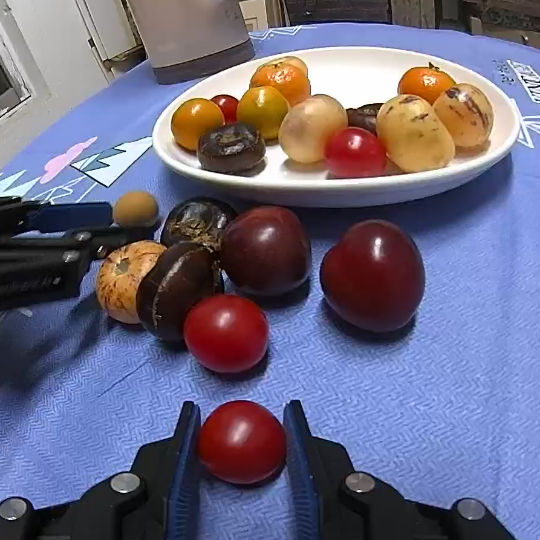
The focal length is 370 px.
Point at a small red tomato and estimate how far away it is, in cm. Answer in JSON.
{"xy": [242, 440], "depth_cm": 10.7}
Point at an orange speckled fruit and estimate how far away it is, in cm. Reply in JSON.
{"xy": [279, 74], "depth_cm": 22.9}
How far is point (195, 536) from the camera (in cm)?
11.2
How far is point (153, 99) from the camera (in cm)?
41.4
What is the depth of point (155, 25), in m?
0.379
